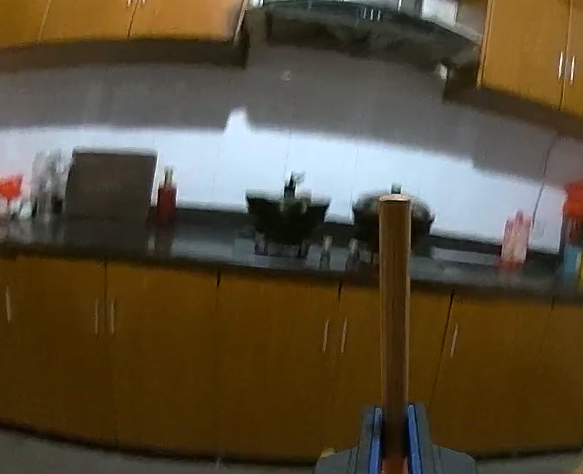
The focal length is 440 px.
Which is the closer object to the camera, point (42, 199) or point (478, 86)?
point (478, 86)

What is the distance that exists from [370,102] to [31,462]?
195.9 cm

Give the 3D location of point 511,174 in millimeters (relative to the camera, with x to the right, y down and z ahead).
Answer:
(1010, -319, 1900)

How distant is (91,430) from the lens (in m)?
1.391

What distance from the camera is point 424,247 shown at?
1892mm

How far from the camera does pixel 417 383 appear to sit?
140.4 cm

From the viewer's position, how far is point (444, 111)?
73.49 inches

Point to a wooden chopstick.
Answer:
(393, 304)

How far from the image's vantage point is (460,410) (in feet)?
4.676

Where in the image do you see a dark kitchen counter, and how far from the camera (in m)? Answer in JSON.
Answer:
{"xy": [222, 248], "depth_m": 1.459}

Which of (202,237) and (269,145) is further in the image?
(269,145)

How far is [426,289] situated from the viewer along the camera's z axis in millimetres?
1367

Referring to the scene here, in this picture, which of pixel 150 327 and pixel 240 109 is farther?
pixel 240 109

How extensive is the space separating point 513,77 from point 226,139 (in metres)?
1.178

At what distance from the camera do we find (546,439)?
4.806ft

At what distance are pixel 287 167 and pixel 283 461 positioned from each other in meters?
1.163

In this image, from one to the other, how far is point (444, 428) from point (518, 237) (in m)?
0.941

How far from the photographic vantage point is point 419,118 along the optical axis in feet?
6.124

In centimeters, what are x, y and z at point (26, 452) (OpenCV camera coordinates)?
(-104.6, 71.9, 130.6)
